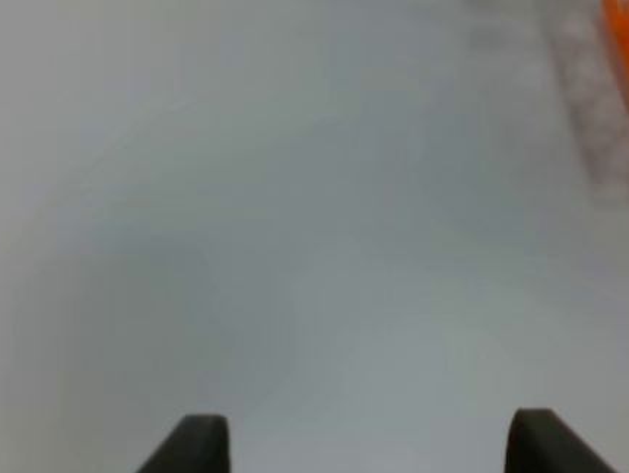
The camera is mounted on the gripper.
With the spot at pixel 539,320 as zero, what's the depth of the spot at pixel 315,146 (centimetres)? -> roughly 7.6 centimeters
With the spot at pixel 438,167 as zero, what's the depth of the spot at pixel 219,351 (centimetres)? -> roughly -5.6 centimeters
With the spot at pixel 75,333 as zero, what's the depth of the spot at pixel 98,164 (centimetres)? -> roughly 6.4 centimeters
